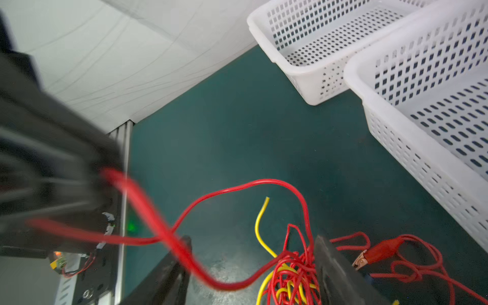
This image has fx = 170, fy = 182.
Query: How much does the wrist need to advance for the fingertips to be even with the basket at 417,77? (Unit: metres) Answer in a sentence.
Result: The forward distance from the fingertips along the gripper's pointing direction to the basket at 417,77 is 0.179 m.
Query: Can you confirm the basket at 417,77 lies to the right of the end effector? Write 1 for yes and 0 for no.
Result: 1
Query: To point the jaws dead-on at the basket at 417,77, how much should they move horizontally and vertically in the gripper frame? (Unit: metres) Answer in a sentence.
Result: Aligning the claw with the basket at 417,77 in the gripper's own frame takes 0.225 m to the right and 0.063 m up.
